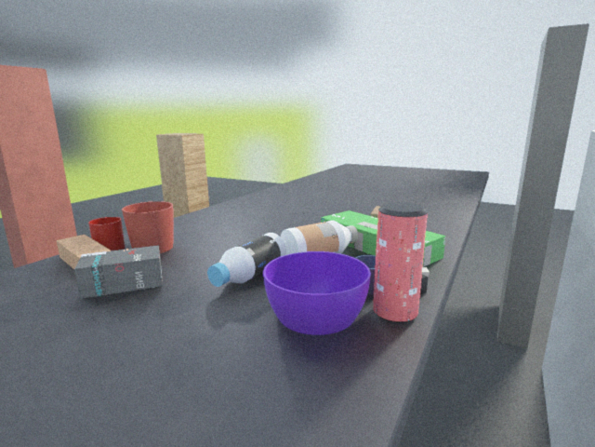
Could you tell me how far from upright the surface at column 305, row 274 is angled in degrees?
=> 16 deg
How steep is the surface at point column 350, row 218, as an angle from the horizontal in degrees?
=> 0 deg
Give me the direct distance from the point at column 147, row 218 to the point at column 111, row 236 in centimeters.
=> 8 cm
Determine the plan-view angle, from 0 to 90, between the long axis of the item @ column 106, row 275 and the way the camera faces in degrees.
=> 70 deg
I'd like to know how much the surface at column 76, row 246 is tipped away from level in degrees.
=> 0 deg
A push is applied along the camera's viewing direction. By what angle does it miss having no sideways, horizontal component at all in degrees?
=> 74 deg
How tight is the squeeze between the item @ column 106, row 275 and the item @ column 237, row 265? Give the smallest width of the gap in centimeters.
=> 7 cm
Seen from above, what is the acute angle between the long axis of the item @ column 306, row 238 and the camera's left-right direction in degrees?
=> 31 deg
